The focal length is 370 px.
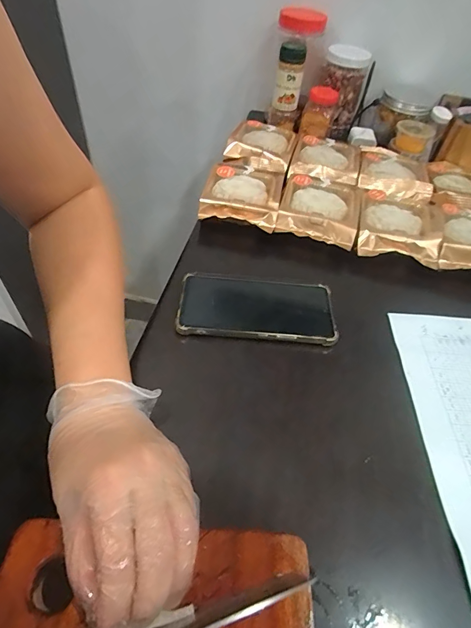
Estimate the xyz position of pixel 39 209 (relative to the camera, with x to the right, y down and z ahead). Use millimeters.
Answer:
(-170, -91, 322)

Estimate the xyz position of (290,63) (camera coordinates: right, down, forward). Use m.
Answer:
(0.085, -0.382, 0.567)

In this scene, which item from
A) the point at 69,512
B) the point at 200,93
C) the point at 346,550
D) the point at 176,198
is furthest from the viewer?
the point at 176,198

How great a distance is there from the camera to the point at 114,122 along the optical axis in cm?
82.1

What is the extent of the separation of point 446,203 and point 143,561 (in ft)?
1.701

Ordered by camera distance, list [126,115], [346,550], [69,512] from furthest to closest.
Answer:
[126,115] > [346,550] > [69,512]

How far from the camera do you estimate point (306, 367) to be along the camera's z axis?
0.356m

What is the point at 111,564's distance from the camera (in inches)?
7.28

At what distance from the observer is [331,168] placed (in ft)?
1.773

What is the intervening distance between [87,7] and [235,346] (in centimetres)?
73.0

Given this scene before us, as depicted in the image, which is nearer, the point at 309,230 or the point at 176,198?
the point at 309,230

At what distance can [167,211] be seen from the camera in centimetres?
91.9

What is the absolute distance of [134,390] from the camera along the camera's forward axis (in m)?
0.272

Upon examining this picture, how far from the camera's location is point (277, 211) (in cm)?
45.9

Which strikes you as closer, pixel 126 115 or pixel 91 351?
pixel 91 351

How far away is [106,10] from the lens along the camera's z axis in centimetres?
68.2

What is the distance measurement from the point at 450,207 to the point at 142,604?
538 millimetres

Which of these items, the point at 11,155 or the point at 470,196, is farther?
the point at 470,196

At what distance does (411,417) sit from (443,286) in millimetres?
194

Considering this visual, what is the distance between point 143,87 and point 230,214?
488 millimetres

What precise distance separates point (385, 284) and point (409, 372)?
0.424 ft

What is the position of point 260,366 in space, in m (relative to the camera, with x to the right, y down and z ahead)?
(0.024, 0.049, 0.351)

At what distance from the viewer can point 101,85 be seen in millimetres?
776
